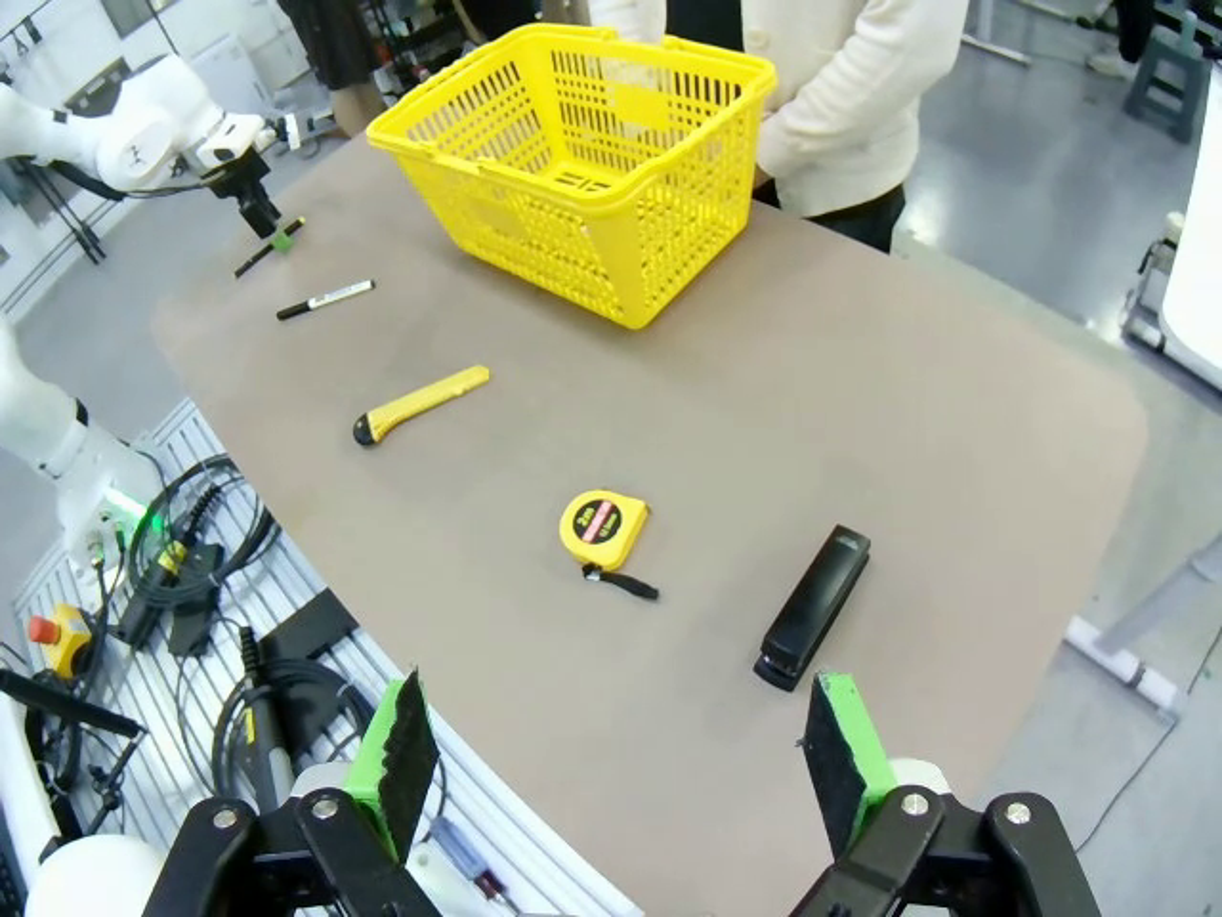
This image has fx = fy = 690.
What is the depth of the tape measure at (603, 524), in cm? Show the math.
True size ≈ 7.2 cm
Edge pixels: (600, 492), (611, 583)
Size in pixels = sqrt((611 - 600)^2 + (583 - 492)^2) = 92 px
Distance = focal length * true size / size in pixels = 690 * 7.2 / 92 = 54.0 cm
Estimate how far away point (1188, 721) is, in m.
1.068
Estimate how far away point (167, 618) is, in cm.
76.1
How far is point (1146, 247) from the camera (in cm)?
172.3
